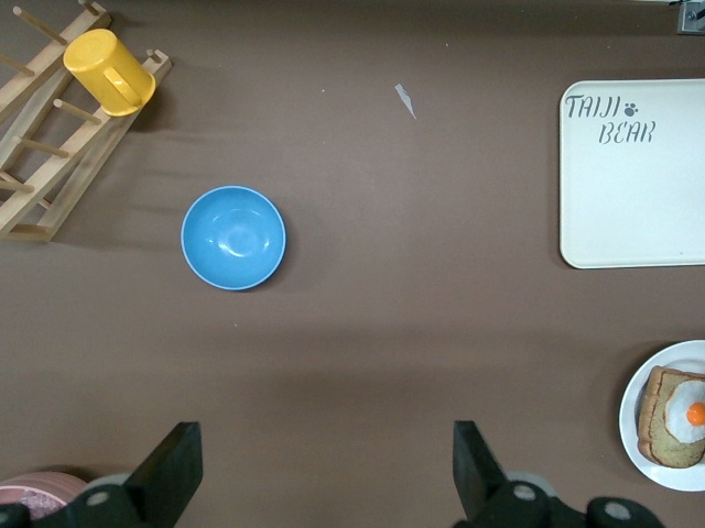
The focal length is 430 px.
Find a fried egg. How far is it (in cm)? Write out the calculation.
Pixel: (686, 402)
Edge pixels: (685, 382), (685, 442)
Span in pixels = 442 − 382 = 60 px
Real span ≈ 8.7 cm
Depth = focal length × real span ÷ span in pixels = 430 × 8.7 ÷ 60 = 62.3 cm
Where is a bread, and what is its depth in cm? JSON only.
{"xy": [659, 446], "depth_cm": 59.6}
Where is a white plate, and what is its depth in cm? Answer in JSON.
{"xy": [684, 356], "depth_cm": 60.8}
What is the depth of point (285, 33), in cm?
58.6
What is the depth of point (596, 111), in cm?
60.3
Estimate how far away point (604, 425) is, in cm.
63.2
